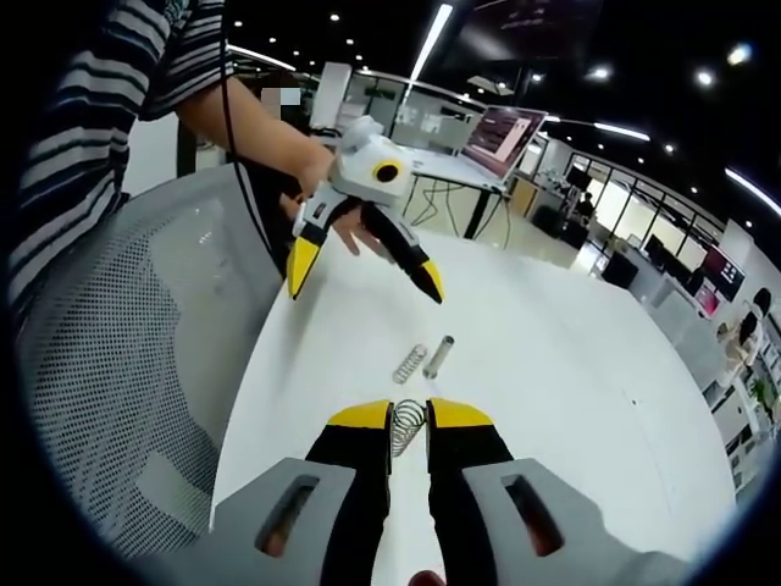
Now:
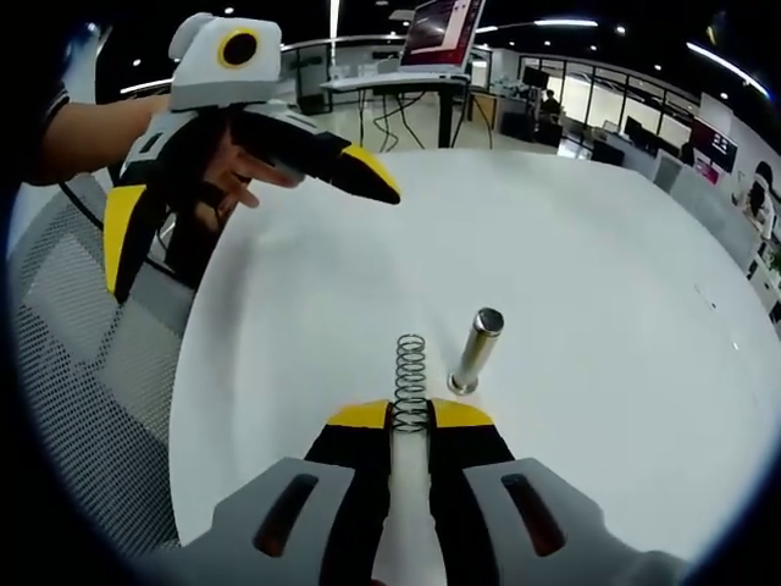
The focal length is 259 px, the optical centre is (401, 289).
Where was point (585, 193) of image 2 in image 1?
[558, 301]
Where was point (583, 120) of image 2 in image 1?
[612, 228]
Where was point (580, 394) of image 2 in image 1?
[488, 403]
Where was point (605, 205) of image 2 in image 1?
[570, 313]
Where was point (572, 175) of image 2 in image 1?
[557, 284]
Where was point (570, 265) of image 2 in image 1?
[513, 343]
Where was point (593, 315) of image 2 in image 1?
[514, 372]
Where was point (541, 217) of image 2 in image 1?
[510, 310]
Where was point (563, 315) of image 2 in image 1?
[494, 365]
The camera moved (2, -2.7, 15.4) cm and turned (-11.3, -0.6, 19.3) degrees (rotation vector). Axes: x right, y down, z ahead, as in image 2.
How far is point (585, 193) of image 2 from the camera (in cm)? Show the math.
Same point in image 1: (558, 301)
Lens distortion: too large to triangulate
Estimated depth ≈ 33.9 cm
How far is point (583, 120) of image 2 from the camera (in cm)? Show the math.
Same point in image 1: (612, 228)
Lens distortion: too large to triangulate
Estimated depth ≈ 337.7 cm
